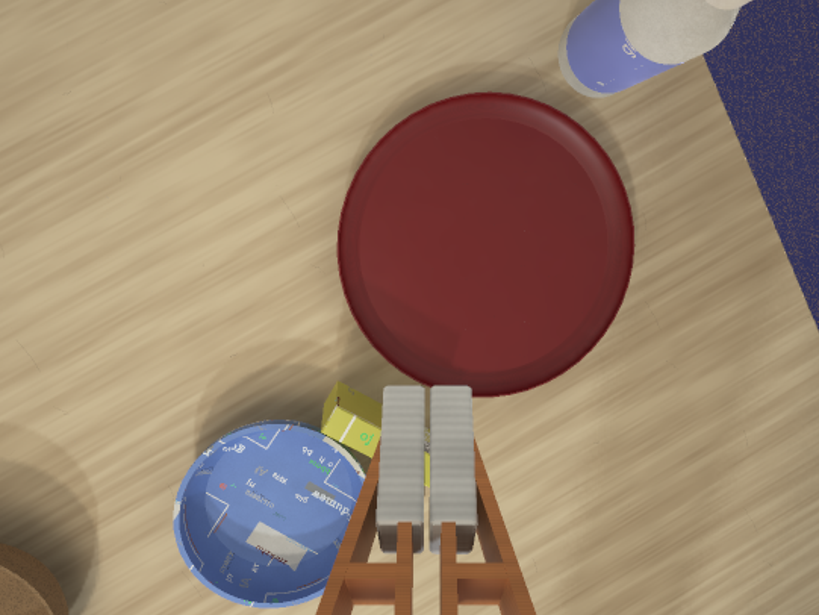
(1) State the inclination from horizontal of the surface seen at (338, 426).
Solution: 1 deg
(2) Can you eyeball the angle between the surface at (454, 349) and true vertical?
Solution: 90 deg
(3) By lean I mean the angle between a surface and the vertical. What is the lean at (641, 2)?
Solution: 23 deg
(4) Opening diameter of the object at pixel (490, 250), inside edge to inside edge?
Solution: 184 millimetres
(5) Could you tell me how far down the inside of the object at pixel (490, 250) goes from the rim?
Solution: 11 millimetres
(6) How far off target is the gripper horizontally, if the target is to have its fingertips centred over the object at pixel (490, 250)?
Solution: 74 millimetres
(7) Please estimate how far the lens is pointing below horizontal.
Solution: 80 deg
